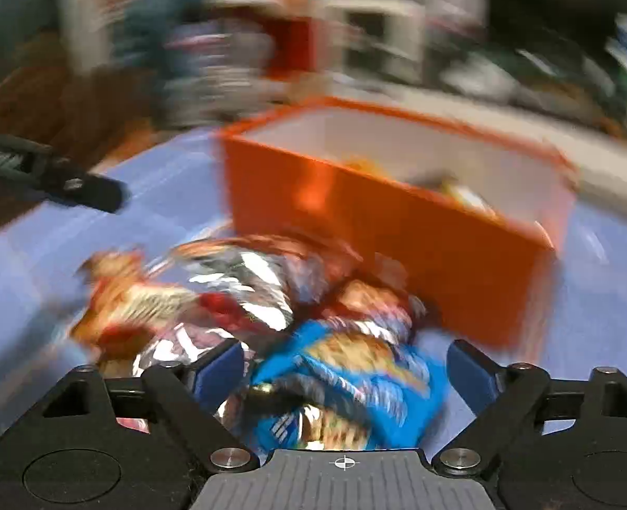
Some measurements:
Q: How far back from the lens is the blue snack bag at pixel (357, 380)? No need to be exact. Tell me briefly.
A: The blue snack bag at pixel (357, 380) appears at a camera distance of 0.18 meters.
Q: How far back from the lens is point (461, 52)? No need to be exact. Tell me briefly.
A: Point (461, 52) appears at a camera distance of 1.40 meters.
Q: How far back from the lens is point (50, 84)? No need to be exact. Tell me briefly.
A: Point (50, 84) appears at a camera distance of 1.01 meters.
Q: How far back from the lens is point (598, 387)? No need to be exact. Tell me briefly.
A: Point (598, 387) appears at a camera distance of 0.07 meters.
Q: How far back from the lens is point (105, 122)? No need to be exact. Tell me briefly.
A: Point (105, 122) appears at a camera distance of 1.26 meters.
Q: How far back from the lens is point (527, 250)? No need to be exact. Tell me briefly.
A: Point (527, 250) appears at a camera distance of 0.20 meters.
